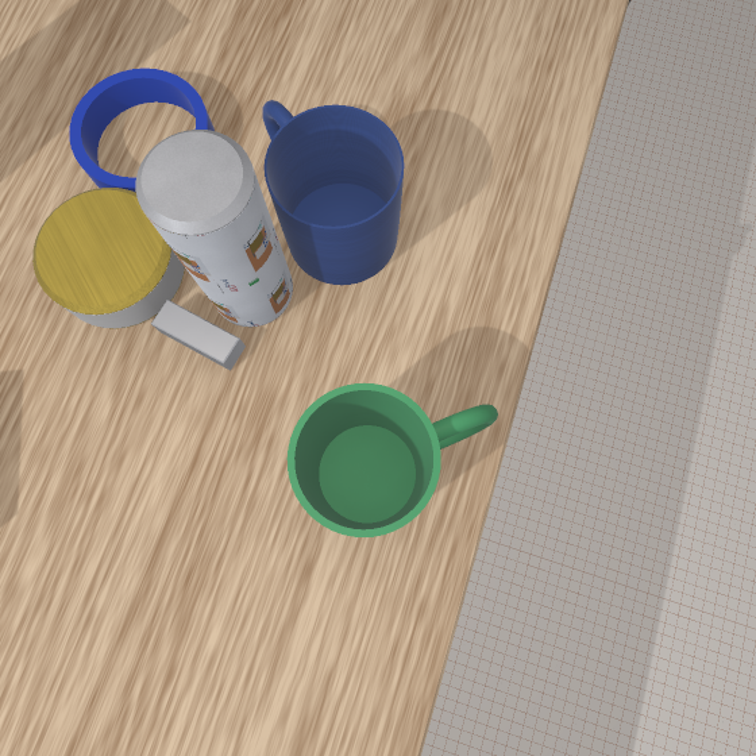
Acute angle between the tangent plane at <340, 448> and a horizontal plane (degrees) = 0°
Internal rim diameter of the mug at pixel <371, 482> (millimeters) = 65 millimetres
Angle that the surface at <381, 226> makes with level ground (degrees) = 90°
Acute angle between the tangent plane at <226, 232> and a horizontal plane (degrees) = 89°
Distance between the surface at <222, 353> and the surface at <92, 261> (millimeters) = 95 millimetres
